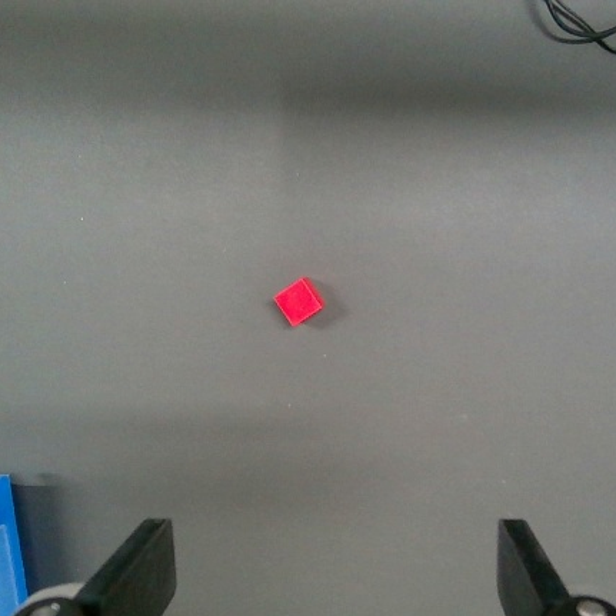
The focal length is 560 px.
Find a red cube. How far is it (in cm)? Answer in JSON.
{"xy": [297, 300], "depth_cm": 58.2}
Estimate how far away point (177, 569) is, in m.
0.642
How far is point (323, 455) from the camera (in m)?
0.623
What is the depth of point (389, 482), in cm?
62.6
